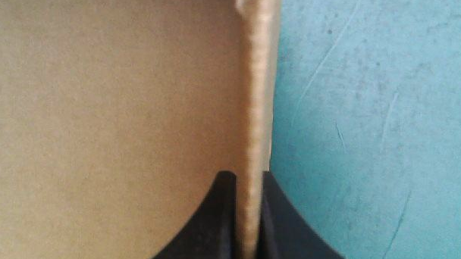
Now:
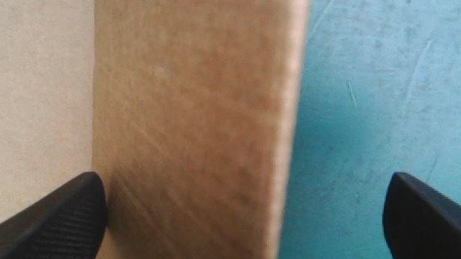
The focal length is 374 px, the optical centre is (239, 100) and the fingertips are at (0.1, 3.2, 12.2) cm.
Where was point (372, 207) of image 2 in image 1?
[361, 232]
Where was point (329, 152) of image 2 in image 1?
[324, 183]
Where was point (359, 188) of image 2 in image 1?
[350, 214]
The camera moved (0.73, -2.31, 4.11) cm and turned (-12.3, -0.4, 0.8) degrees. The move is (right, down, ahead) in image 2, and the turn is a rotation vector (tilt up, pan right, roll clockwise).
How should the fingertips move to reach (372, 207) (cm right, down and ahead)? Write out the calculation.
Match in image 1: (361, 232)
Lens distortion: small
Without the rotation = (361, 232) rotated by (12.3, 0.4, -0.8) degrees = (359, 145)
Shift in y = 145 - 207 = -62 px
Pixels from centre = 145 - 100 = 45 px
Depth = (focal length × move down - pixels from centre × move ahead) / shift = (374 × (-2.31) - 45 × 4.11) / (-62) = (-863.94 - 184.95) / (-62) = -1048.89 / (-62) = 16.9 cm
Right of the camera = (x - centre x) × depth / focal length = (372 - 239) × 16.9 / 374 = 6.0 cm
Down from the camera = (y - centre y) × depth / focal length = (207 - 100) × 16.9 / 374 = 4.8 cm
Offset = (right, down, depth) - fingertips = (6.0, 4.8, 16.9) - (0.1, 3.2, 12.2) = (5.9, 1.6, 4.7) cm
If I closed now, would that point be between the fingertips? no
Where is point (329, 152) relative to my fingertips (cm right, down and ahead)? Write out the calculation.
Match in image 1: (324, 183)
Lens distortion: small
Without the rotation = (324, 183) rotated by (12.3, 0.4, -0.8) degrees = (325, 100)
Shift in y = 100 - 152 = -52 px
Pixels from centre = 100 - 100 = 0 px
Depth = (focal length × move down - pixels from centre × move ahead) / shift = (374 × (-2.31) - 0 × 4.11) / (-52) = (-863.94 - 0) / (-52) = -863.94 / (-52) = 16.6 cm
Right of the camera = (x - centre x) × depth / focal length = (329 - 239) × 16.6 / 374 = 4.0 cm
Down from the camera = (y - centre y) × depth / focal length = (152 - 100) × 16.6 / 374 = 2.3 cm
Offset = (right, down, depth) - fingertips = (4.0, 2.3, 16.6) - (0.1, 3.2, 12.2) = (3.9, -0.9, 4.4) cm
If I closed now, would that point be between the fingertips? no
